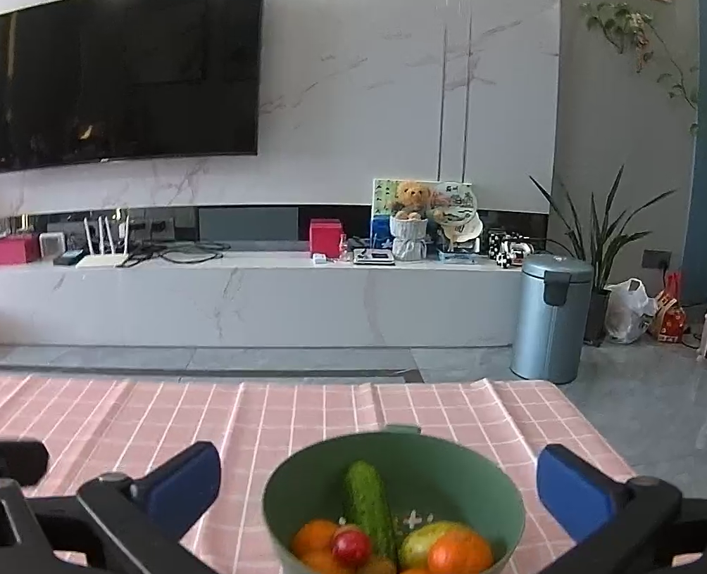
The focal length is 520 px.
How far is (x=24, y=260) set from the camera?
6.018 feet

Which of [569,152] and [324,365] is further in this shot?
[569,152]

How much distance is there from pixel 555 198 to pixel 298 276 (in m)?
1.097

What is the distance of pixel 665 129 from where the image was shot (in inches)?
77.79

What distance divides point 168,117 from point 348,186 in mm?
728

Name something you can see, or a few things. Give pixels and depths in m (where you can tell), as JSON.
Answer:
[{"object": "yellow-green fruit", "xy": [424, 539]}, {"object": "green bowl", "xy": [396, 447], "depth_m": 0.439}, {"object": "long low TV bench", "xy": [177, 299], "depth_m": 1.788}, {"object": "small red fruit", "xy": [350, 544], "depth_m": 0.314}, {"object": "cucumber", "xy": [369, 506], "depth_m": 0.381}, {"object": "grey bin", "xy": [551, 316], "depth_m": 1.550}]

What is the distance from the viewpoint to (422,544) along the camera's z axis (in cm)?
33.2

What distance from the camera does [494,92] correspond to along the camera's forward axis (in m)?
1.907

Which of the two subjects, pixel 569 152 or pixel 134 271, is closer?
pixel 134 271

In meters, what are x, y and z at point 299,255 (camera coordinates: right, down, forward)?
(-0.199, -0.116, 1.943)

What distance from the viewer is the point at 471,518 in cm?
39.9

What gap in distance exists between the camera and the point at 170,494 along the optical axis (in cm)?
10.4

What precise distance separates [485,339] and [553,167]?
0.773 m

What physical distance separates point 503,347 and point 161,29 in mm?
1740

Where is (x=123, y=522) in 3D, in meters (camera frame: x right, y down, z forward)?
(-0.038, 0.037, 0.073)

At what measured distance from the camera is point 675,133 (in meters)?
1.978

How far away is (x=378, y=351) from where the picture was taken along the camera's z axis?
1850 millimetres

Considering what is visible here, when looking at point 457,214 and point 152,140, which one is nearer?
point 152,140
